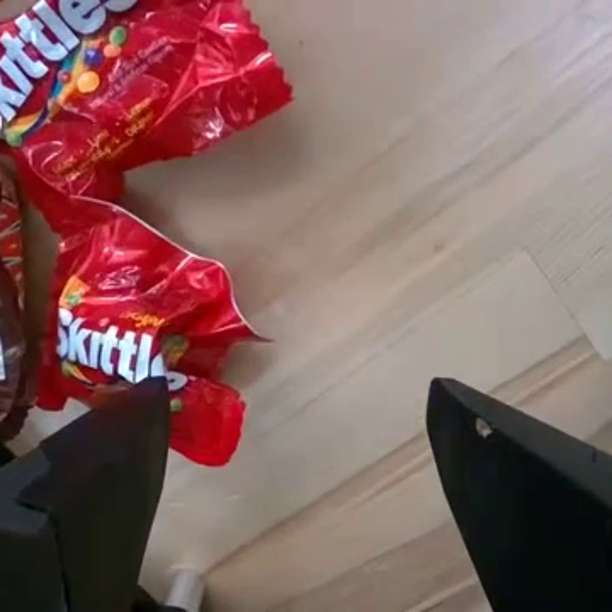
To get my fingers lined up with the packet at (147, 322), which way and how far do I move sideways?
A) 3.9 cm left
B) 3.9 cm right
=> A) 3.9 cm left
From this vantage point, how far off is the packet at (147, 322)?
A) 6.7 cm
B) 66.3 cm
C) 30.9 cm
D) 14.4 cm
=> D) 14.4 cm
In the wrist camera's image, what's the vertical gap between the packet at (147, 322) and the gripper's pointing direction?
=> 0.3 cm up
